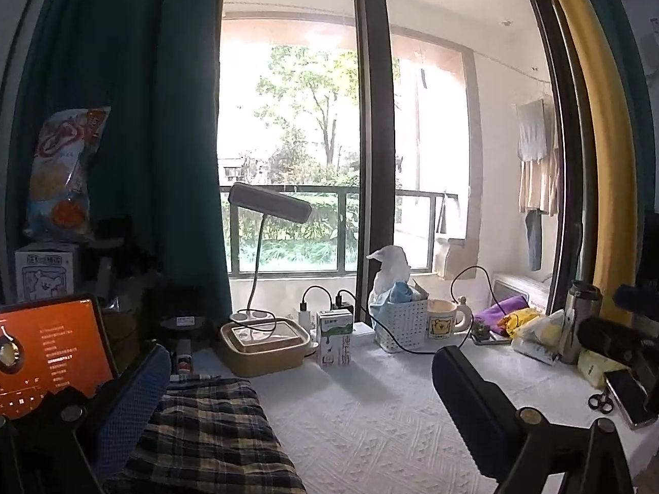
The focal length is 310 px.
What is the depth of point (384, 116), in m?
0.674
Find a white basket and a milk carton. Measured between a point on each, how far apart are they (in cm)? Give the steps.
White basket: at (405, 320), depth ~ 62.0 cm
Milk carton: at (334, 325), depth ~ 57.5 cm
Difference across the image ~ 15.5 cm
Depth difference = 62.0 - 57.5 = 4.5 cm
Distance = sqrt(difference across the image**2 + depth difference**2) = sqrt(15.5**2 + 4.5**2) = 16.1 cm
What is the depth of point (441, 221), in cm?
234.2
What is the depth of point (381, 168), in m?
0.699
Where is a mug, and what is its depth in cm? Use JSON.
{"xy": [444, 322], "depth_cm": 63.8}
